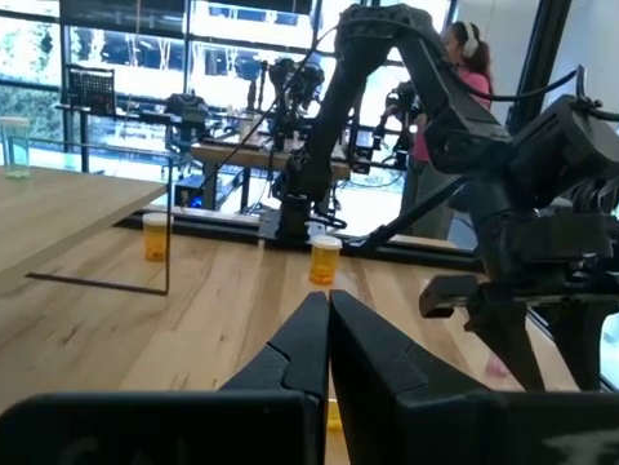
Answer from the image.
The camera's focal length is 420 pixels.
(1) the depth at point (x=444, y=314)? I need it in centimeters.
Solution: 38.4
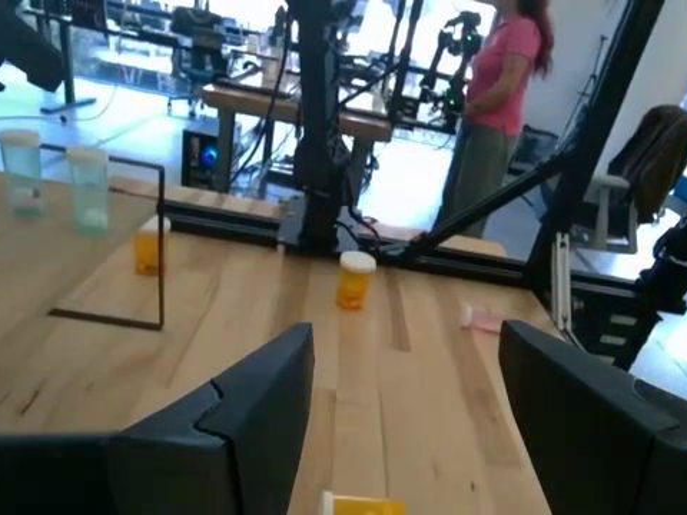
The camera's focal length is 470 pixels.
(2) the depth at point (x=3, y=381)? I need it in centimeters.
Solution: 40.6
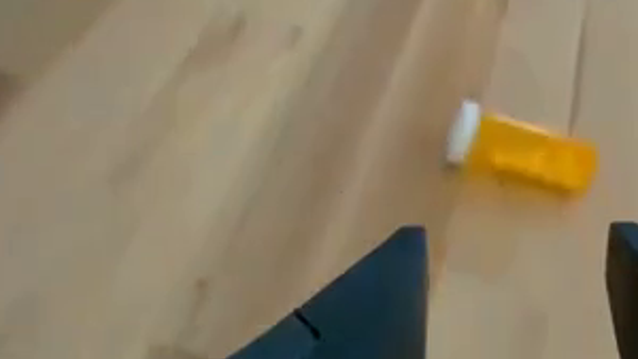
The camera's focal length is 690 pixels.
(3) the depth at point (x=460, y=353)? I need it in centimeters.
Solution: 24.2
